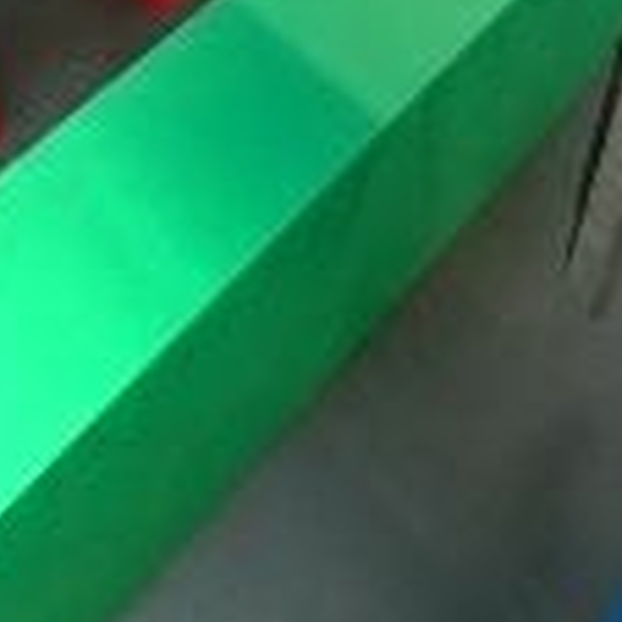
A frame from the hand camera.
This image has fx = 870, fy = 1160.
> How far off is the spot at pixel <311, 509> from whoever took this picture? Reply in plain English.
The camera is 14 cm from the spot at pixel <311, 509>.
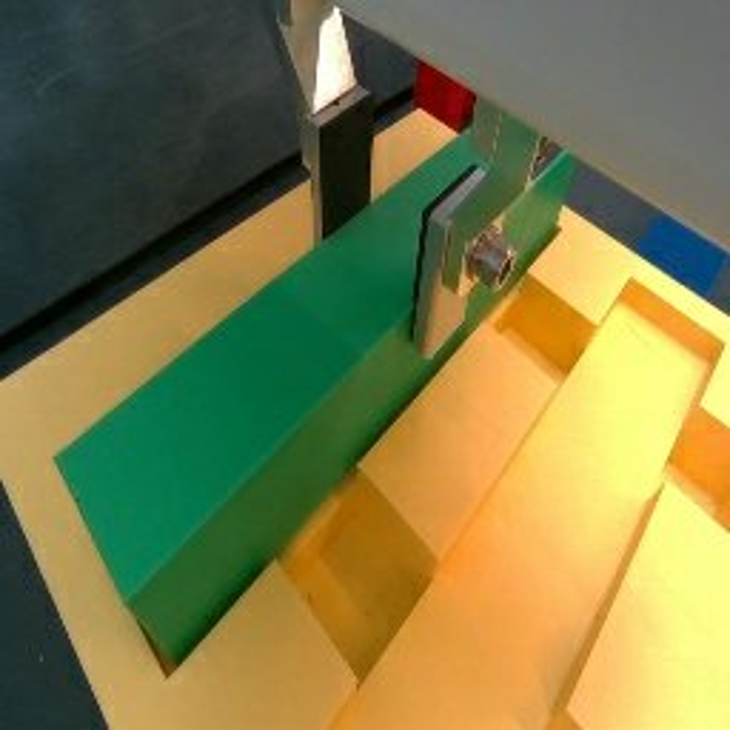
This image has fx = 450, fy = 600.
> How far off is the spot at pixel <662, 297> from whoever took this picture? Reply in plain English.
The camera is 19 cm from the spot at pixel <662, 297>.
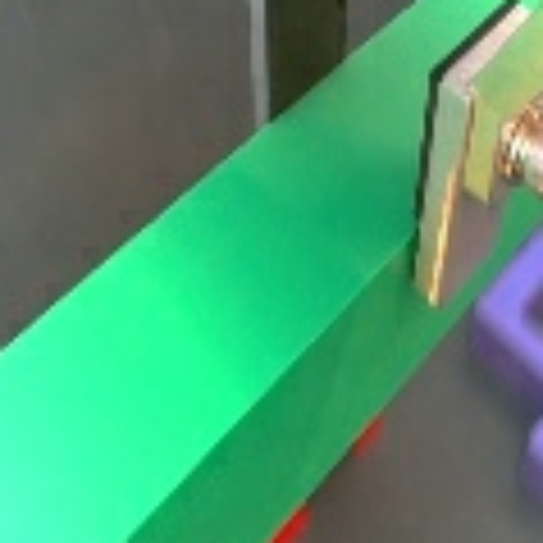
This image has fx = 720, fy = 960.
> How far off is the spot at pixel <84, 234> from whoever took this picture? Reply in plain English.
The camera is 37 cm from the spot at pixel <84, 234>.
